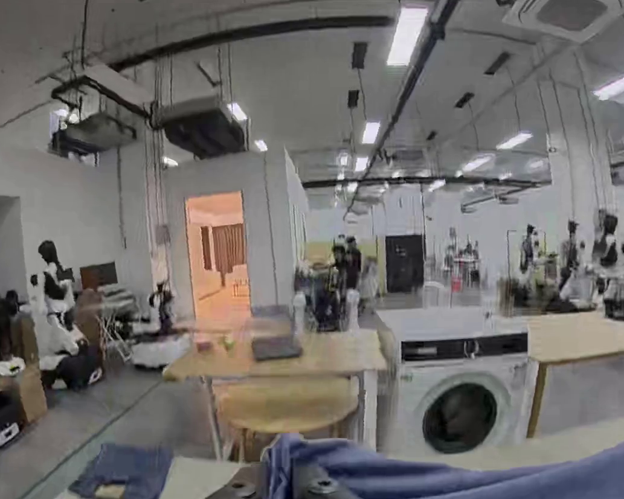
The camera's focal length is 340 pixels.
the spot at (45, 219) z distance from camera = 391.1 centimetres
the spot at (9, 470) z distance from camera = 126.5 centimetres
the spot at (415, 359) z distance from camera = 124.3 centimetres
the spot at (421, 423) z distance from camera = 125.6 centimetres
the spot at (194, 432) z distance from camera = 202.8 centimetres
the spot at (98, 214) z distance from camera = 506.5 centimetres
